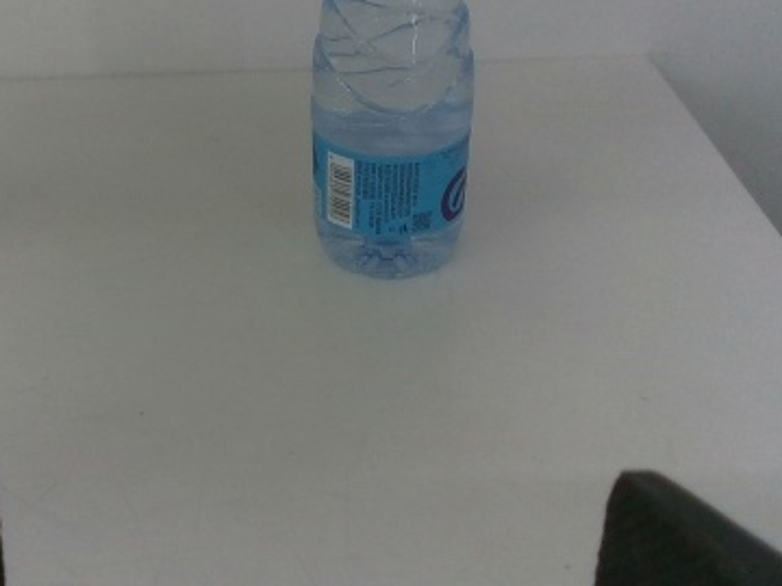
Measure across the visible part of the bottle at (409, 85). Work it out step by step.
True size: about 6.1 cm
Edges: (313, 85), (472, 85)
Size in pixels = 472 - 313 = 159 px
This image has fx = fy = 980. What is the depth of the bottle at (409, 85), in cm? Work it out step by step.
Depth = focal length * true size / size in pixels = 980 * 6.1 / 159 = 37.6 cm
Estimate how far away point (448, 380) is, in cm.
37.3
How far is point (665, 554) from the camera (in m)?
0.100
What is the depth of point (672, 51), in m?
0.604
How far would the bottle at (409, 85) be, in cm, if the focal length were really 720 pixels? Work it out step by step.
Depth = focal length * true size / size in pixels = 720 * 6.1 / 159 = 27.6 cm
